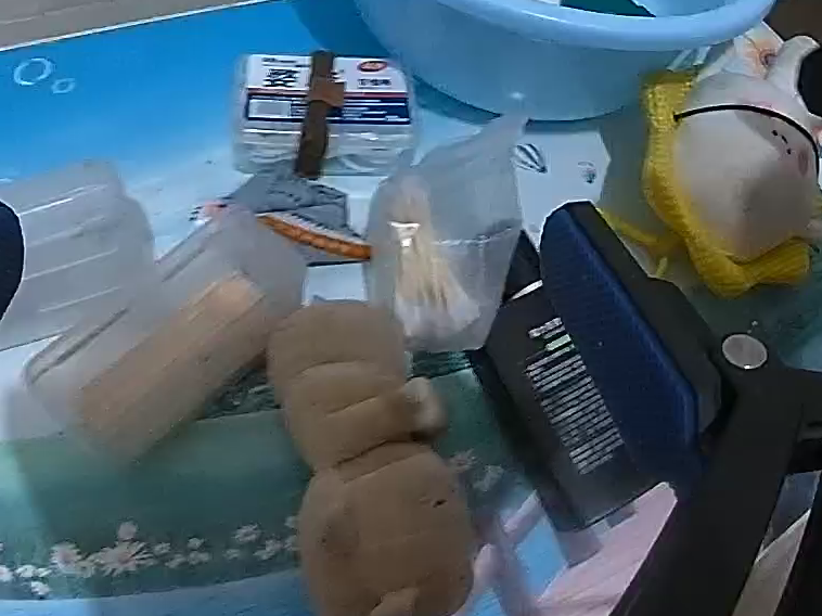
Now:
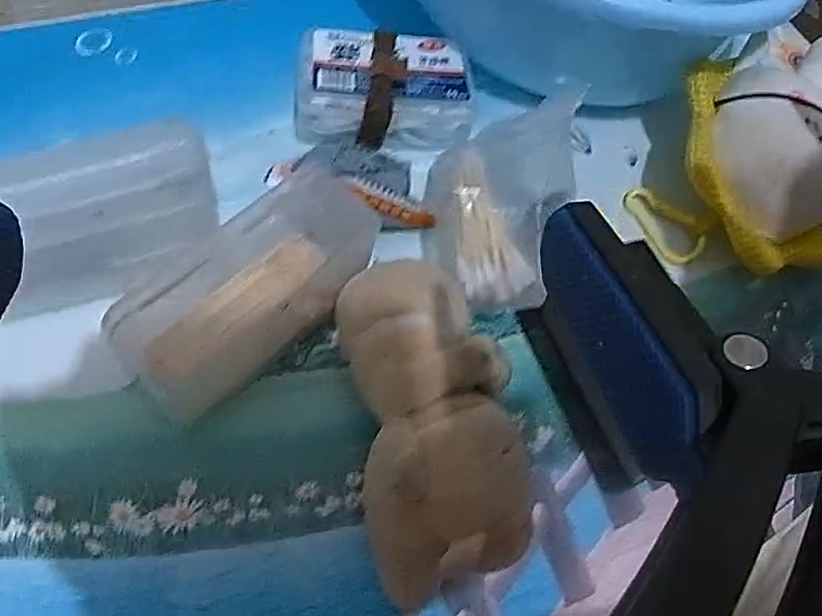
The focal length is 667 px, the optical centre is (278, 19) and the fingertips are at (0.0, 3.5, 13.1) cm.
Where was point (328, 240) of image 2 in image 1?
[261, 278]
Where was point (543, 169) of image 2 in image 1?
[489, 197]
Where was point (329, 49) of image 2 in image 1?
[263, 75]
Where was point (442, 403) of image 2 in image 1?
[375, 453]
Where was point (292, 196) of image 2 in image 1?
[221, 235]
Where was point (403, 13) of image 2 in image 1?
[347, 30]
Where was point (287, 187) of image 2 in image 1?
[215, 226]
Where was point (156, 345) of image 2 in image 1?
[85, 392]
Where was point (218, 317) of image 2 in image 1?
[147, 362]
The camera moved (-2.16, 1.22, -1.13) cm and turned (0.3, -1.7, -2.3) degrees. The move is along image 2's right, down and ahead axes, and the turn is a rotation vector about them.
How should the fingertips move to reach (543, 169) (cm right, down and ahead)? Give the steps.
Same point in image 1: (489, 197)
Lens distortion: noticeable, but triangulation still works here
Without the rotation = (489, 197) rotated by (-0.3, 1.7, 2.3) degrees = (504, 211)
Parallax in y = 211 - 169 = 42 px
Pixels from centre = 211 - 19 = 192 px
Depth = (focal length · move down - pixels from centre · move ahead) / parallax = (667 · 1.22 - 192 · (-1.13)) / 42 = (813.74 - (-216.96)) / 42 = 1030.7 / 42 = 24.5 cm
Right of the camera ≈ 10.5 cm
Down from the camera ≈ 6.0 cm
Offset = (right, down, depth) - fingertips = (10.5, 6.0, 24.5) - (0.0, 3.5, 13.1) = (10.5, 2.5, 11.4) cm
Between the fingers? no
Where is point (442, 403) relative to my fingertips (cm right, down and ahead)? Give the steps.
Same point in image 1: (375, 453)
Lens distortion: too large to triangulate
Estimated depth ≈ 16.9 cm
Right of the camera ≈ 4.9 cm
Down from the camera ≈ 11.4 cm
Offset = (right, down, depth) - fingertips = (4.9, 11.4, 16.9) - (0.0, 3.5, 13.1) = (4.9, 7.9, 3.8) cm
Between the fingers? no
